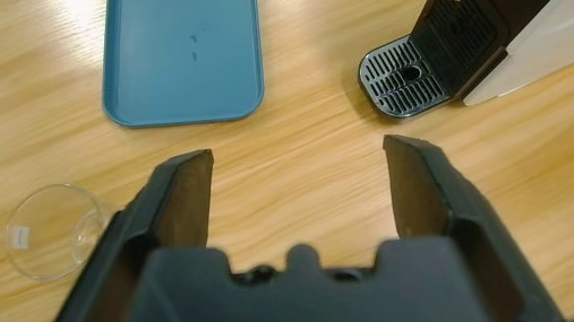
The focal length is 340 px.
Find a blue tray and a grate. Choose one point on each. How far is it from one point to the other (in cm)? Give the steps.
Blue tray: at (182, 57), depth ≈ 37.2 cm
Grate: at (402, 85), depth ≈ 34.3 cm
Offset in the image plane ≈ 23.7 cm
Depth offset = 37.2 - 34.3 = 2.9 cm
Straight-line distance = √(offset in the image plane² + depth offset²) = √(23.7² + 2.9²) = 23.9 cm
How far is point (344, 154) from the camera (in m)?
0.347
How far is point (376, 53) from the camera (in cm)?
35.0
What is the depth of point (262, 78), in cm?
35.9
